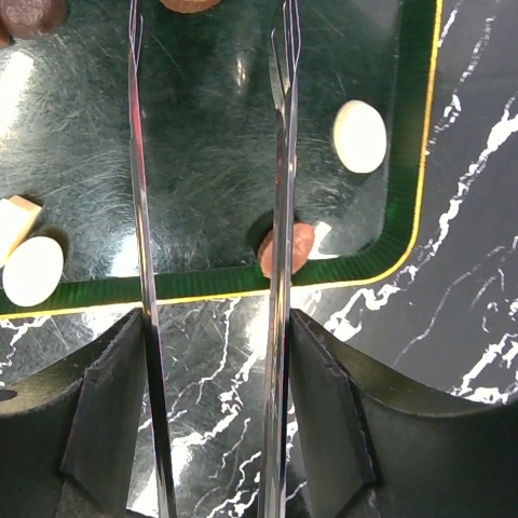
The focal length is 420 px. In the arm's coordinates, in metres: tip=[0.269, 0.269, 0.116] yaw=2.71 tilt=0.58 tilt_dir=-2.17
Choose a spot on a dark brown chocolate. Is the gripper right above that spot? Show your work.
Dark brown chocolate: at (28, 18)
Where the gripper would land: (198, 245)
Gap right in the image: about -0.074 m
Gap up in the image: about 0.112 m
Image right, in the arm's axes = (cos(yaw), sin(yaw)) = (cos(2.71), sin(2.71)) = (-0.908, 0.418)
Image up, in the arm's axes = (-sin(yaw), cos(yaw)) = (-0.418, -0.908)
Move = gap right * image right + gap up * image up = -0.074 * (-0.908, 0.418) + 0.112 * (-0.418, -0.908) = (0.020, -0.133) m
Goal = tip + move = (0.269, 0.269) + (0.020, -0.133) = (0.289, 0.136) m
Distance to move = sqrt(0.020^2 + (-0.133)^2) = 0.134 m
Lined up (within 0.02 m)? 0.134 >= 0.02, so no
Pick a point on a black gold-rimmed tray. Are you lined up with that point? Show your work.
Black gold-rimmed tray: at (26, 119)
Where the gripper would land: (198, 245)
Gap right in the image: about -0.086 m
Gap up in the image: about 0.072 m
Image right, in the arm's axes = (cos(yaw), sin(yaw)) = (cos(2.71), sin(2.71)) = (-0.908, 0.418)
Image up, in the arm's axes = (-sin(yaw), cos(yaw)) = (-0.418, -0.908)
Move = gap right * image right + gap up * image up = -0.086 * (-0.908, 0.418) + 0.072 * (-0.418, -0.908) = (0.048, -0.101) m
Goal = tip + move = (0.269, 0.269) + (0.048, -0.101) = (0.317, 0.168) m
Distance to move = sqrt(0.048^2 + (-0.101)^2) = 0.112 m
Lined up (within 0.02 m)? 0.112 >= 0.02, so no
